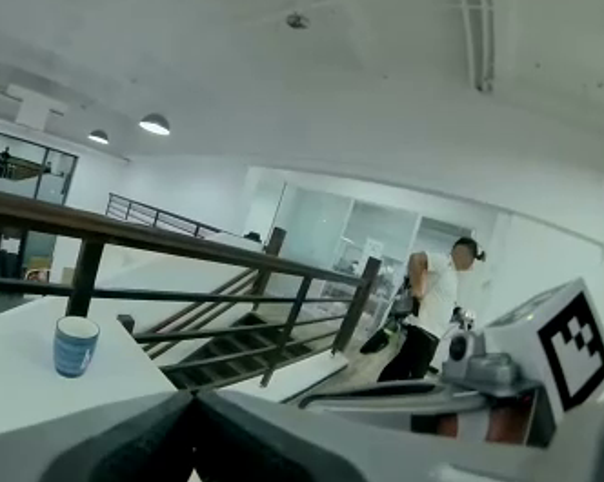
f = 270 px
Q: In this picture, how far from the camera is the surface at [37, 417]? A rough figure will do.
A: The surface at [37, 417] sits about 23 cm away.
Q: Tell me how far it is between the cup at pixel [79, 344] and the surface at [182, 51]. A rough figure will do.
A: They're about 477 cm apart.
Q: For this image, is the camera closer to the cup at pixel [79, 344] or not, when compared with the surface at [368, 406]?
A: no
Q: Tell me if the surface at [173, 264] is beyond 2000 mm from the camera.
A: yes
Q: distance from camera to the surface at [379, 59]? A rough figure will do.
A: The depth is 362 cm.
